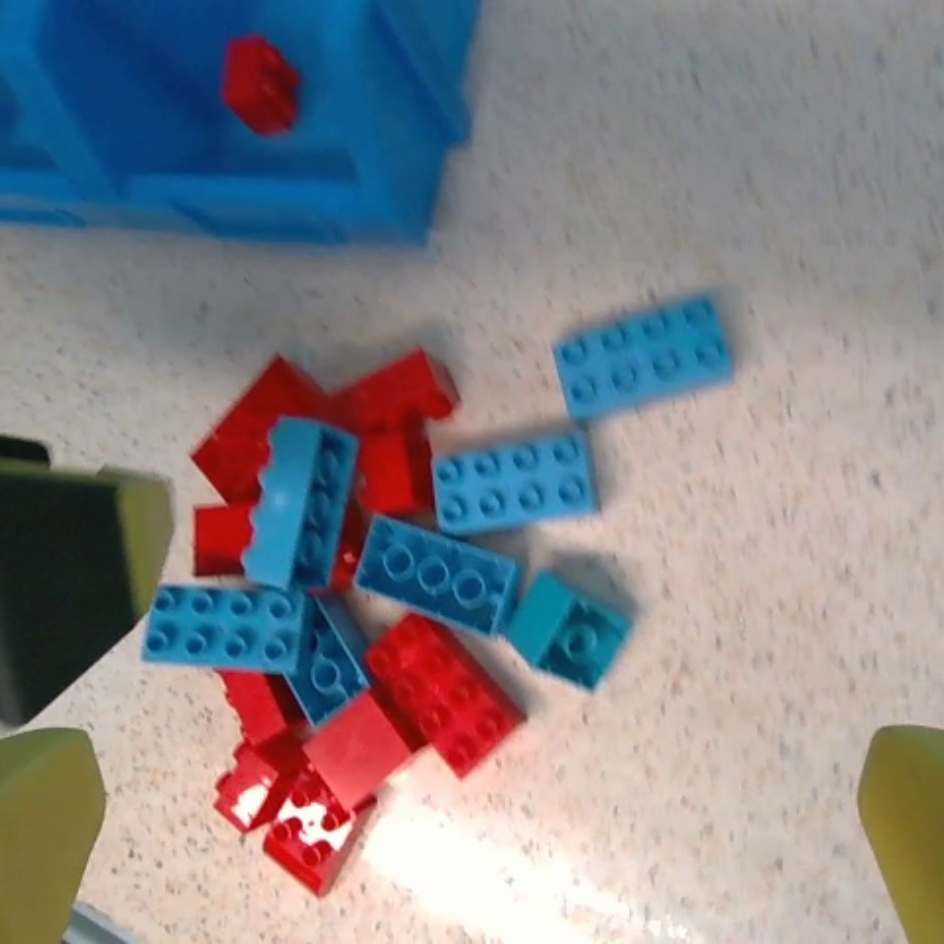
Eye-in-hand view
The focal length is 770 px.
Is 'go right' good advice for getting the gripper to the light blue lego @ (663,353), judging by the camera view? Yes
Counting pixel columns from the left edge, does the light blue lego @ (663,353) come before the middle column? No
